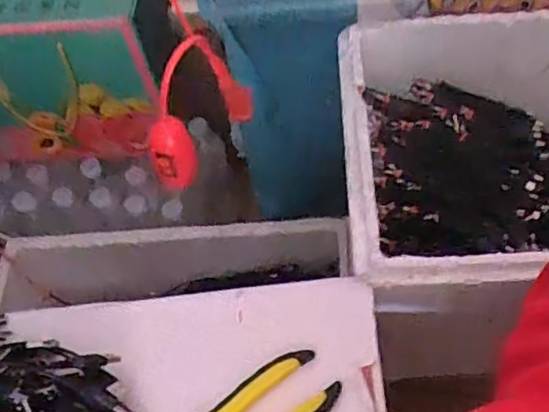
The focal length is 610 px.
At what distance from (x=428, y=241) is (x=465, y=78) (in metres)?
0.255

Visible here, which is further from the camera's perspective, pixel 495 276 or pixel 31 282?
pixel 31 282

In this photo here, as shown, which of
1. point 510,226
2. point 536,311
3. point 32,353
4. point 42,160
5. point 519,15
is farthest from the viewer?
point 42,160

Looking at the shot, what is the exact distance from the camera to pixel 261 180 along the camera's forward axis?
0.872m

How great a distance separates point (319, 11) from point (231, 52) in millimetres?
105

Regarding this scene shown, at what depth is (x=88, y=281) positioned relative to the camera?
37.14 inches

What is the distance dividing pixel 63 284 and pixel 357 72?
0.549 meters

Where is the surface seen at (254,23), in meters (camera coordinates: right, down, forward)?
(-0.018, -0.189, 0.693)

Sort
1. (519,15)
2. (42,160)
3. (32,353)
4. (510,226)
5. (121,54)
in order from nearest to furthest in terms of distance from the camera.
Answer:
(32,353) < (510,226) < (519,15) < (121,54) < (42,160)

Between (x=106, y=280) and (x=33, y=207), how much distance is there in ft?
0.509

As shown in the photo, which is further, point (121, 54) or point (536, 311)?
point (121, 54)

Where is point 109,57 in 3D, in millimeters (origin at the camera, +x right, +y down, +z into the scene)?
(-208, -187, 866)

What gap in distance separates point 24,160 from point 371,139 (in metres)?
0.608

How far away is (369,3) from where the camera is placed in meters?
0.676

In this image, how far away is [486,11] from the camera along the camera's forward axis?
67.3cm

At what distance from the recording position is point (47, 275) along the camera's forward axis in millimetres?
929

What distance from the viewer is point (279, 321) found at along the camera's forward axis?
0.476m

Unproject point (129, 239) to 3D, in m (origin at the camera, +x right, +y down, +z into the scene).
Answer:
(-0.200, 0.051, 0.901)

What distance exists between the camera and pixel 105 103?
0.919m

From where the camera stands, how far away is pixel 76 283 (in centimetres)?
93.9

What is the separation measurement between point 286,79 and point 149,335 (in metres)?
0.361

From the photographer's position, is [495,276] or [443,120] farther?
[443,120]

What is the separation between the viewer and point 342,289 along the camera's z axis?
1.566ft
